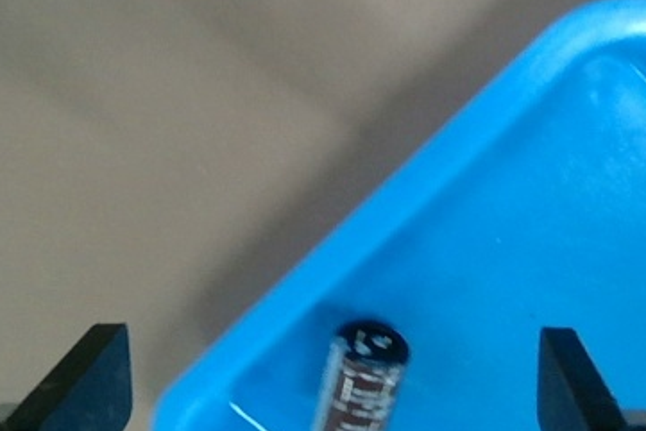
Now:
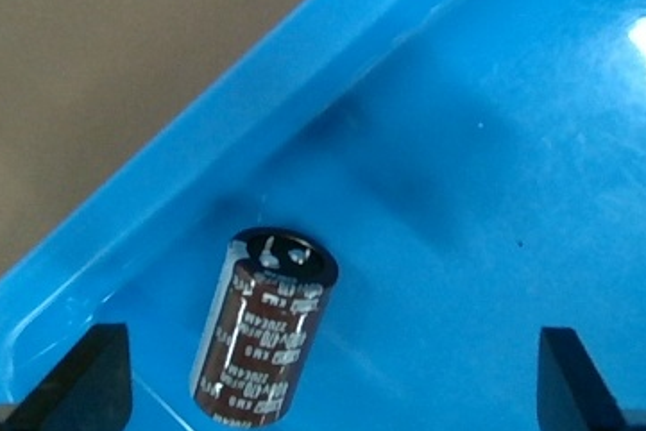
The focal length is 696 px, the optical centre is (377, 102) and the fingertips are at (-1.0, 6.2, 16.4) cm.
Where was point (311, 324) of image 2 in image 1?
[396, 391]
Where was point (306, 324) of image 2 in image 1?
[393, 391]
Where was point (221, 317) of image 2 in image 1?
[333, 391]
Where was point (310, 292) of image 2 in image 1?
[393, 369]
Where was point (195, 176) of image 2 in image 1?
[315, 293]
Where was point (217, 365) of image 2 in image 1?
[333, 423]
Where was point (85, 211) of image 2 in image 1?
[239, 325]
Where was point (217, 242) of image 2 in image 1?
[321, 336]
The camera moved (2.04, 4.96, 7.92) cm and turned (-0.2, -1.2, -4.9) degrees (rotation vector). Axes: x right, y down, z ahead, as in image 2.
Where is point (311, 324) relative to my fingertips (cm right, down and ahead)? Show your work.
Same point in image 1: (396, 391)
Lens distortion: small
Without the rotation = (396, 391) rotated by (0.2, 1.2, 4.9) degrees = (386, 389)
Parallax in x = 386 - 311 = 75 px
Pixels from centre = 386 - 377 = 9 px
Depth = (focal length × move right - pixels from centre × move ahead) / parallax = (696 × 2.04 - 9 × 7.92) / 75 = (1419.84 - 71.28) / 75 = 1348.56 / 75 = 18.0 cm
Right of the camera = (x - centre x) × depth / focal length = (311 - 377) × 18.0 / 696 = -1.7 cm
Down from the camera = (y - centre y) × depth / focal length = (324 - 102) × 18.0 / 696 = 5.7 cm
Offset = (right, down, depth) - fingertips = (-1.7, 5.7, 18.0) - (-1.0, 6.2, 16.4) = (-0.7, -0.5, 1.6) cm
If I closed now, would that point be between the fingertips? no
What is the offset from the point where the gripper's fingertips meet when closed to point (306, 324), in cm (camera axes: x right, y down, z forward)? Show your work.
Same point in image 1: (393, 391)
Lens distortion: small
Without the rotation = (393, 391) rotated by (0.2, 1.2, 4.9) degrees = (383, 389)
Parallax in x = 383 - 306 = 77 px
Pixels from centre = 383 - 377 = 6 px
Depth = (focal length × move right - pixels from centre × move ahead) / parallax = (696 × 2.04 - 6 × 7.92) / 77 = (1419.84 - 47.52) / 77 = 1372.32 / 77 = 17.8 cm
Right of the camera = (x - centre x) × depth / focal length = (306 - 377) × 17.8 / 696 = -1.8 cm
Down from the camera = (y - centre y) × depth / focal length = (324 - 102) × 17.8 / 696 = 5.7 cm
Offset = (right, down, depth) - fingertips = (-1.8, 5.7, 17.8) - (-1.0, 6.2, 16.4) = (-0.8, -0.5, 1.4) cm
If I closed now, would that point be between the fingertips? maybe
